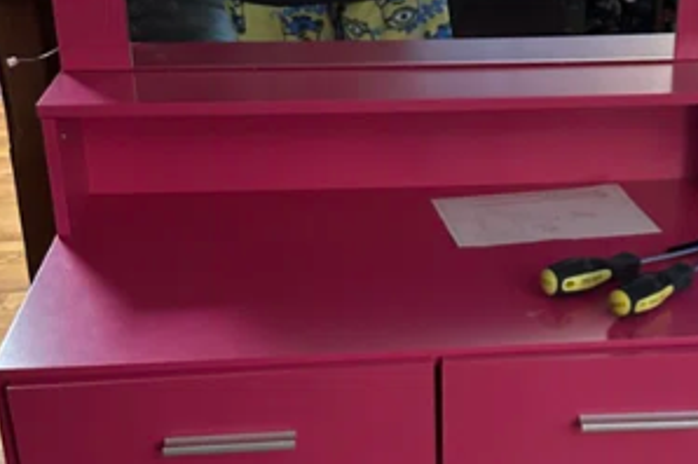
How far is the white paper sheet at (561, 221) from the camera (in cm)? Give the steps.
Edges: (443, 224), (642, 209)
Real size ≈ 22.0 cm
Apparent size = √((642 - 443)² + (224 - 209)²) = 200 px
Focal length ≈ 1250 px
Distance from the camera = focal length · real size / apparent size = 1250 · 22.0 / 200 = 137.5 cm
